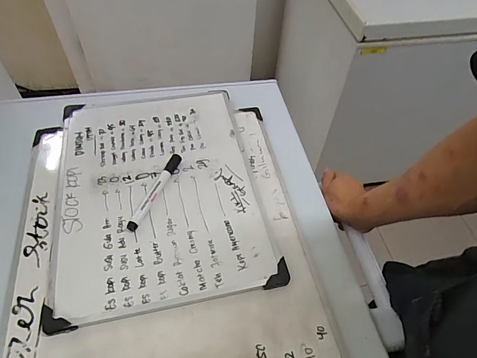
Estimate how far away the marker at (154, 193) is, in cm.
55.6
